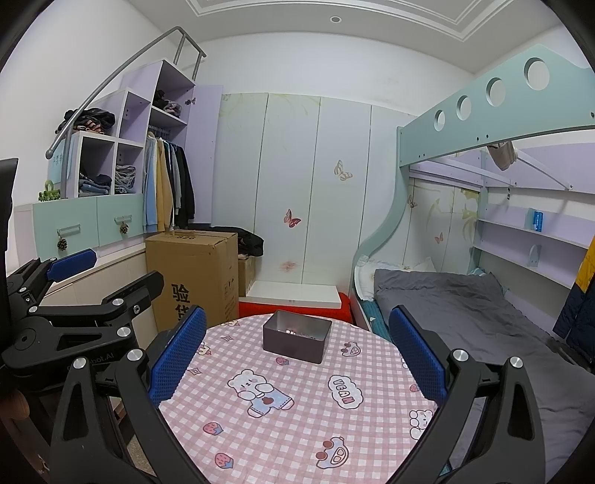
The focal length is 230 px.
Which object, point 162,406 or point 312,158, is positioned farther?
point 312,158

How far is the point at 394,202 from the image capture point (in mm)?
1589

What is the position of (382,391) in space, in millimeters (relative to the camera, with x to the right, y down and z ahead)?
(171, 297, 365)

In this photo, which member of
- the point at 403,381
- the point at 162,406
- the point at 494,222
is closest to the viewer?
the point at 162,406

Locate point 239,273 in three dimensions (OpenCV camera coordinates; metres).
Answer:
(-0.357, 0.194, 1.409)

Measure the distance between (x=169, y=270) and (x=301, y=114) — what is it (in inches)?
54.02

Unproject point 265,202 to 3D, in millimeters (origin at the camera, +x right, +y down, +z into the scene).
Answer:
(-229, -291, 1661)

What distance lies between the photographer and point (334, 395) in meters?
0.363

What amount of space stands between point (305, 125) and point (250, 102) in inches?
18.66

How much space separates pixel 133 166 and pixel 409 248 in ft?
6.577

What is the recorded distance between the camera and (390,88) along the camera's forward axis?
1.452 m

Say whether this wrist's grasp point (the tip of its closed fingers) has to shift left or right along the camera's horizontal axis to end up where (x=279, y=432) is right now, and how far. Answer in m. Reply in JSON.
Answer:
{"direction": "left", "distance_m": 0.028}

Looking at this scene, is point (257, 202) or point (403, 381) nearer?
point (403, 381)

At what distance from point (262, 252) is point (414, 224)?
1185 millimetres

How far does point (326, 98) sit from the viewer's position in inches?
58.71

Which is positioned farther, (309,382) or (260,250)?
(260,250)

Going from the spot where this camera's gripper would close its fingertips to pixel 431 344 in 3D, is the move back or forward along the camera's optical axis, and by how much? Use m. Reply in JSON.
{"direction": "back", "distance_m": 0.054}

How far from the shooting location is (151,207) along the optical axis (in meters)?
1.118

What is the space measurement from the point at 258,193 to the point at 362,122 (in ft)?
3.129

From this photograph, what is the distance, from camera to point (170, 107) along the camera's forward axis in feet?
4.080

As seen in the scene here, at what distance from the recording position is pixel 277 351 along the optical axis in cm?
48.7

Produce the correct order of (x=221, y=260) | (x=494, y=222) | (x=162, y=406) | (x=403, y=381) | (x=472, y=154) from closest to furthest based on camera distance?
1. (x=162, y=406)
2. (x=403, y=381)
3. (x=221, y=260)
4. (x=494, y=222)
5. (x=472, y=154)

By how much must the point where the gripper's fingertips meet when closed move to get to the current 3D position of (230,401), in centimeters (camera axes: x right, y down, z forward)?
(-11.9, 24.8, 20.0)

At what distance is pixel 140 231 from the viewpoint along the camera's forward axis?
109.8 cm

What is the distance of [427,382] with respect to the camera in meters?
0.067

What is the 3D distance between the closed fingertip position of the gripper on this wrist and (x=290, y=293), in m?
1.481

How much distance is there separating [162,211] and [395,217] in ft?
5.215
